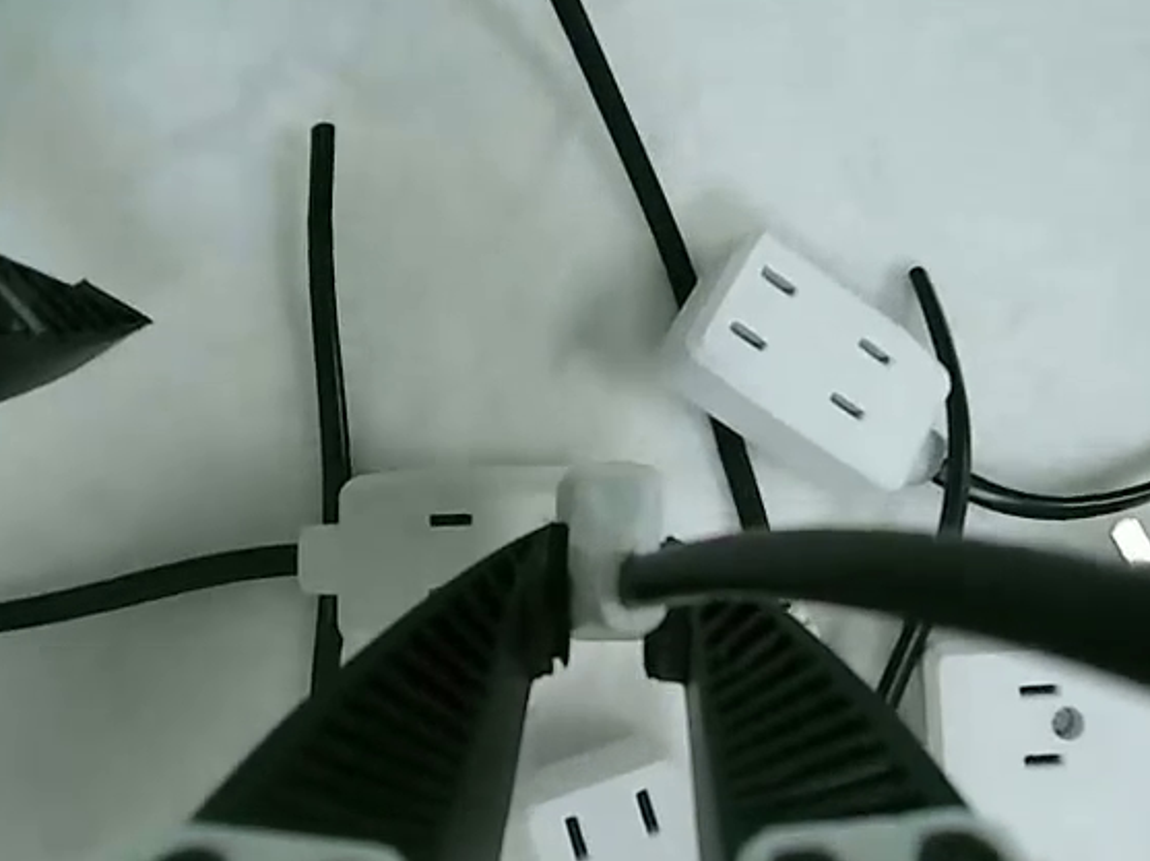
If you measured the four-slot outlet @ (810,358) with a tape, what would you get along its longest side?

0.062 m

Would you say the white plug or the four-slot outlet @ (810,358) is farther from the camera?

the four-slot outlet

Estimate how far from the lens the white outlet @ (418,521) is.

0.170 m

